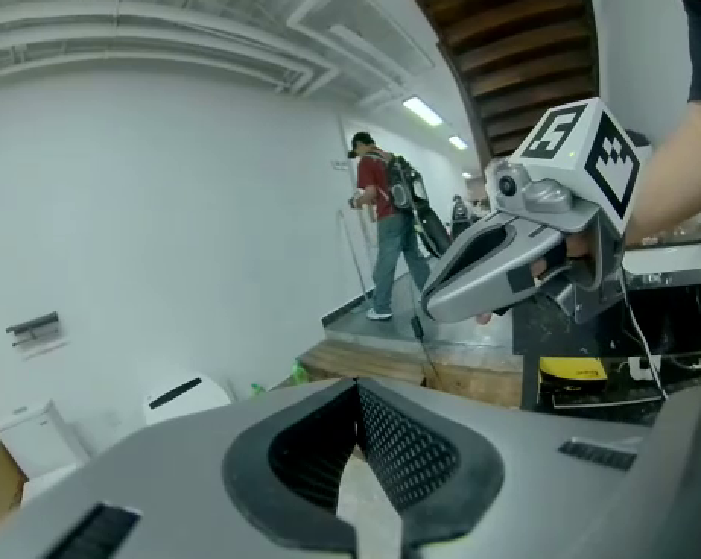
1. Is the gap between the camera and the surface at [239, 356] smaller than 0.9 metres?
no
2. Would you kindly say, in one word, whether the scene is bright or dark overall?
Bright
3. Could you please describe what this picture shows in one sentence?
A wide-angle view from a gripper shows an indoor space with white walls, a second hand-held gripper carrying black-and-white markers, and a person in a red top and dark cap standing in the background.
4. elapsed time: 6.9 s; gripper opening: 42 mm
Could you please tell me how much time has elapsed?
The elapsed time is 6.9 s.
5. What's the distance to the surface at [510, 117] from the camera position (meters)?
1.74 metres
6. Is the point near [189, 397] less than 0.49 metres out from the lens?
no
